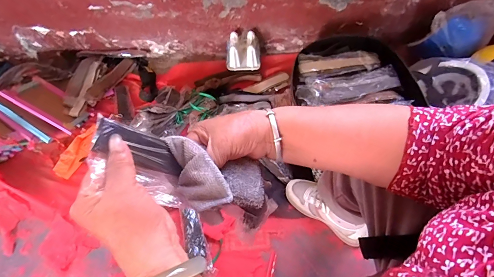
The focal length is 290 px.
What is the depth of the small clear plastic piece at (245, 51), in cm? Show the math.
Edges: (244, 31), (244, 71)
Real size ≈ 14.8 cm
Size in pixels = 71 − 31 = 40 px
Distance from the camera = focal length × real size ÷ size in pixels = 290 × 14.8 ÷ 40 = 107.3 cm
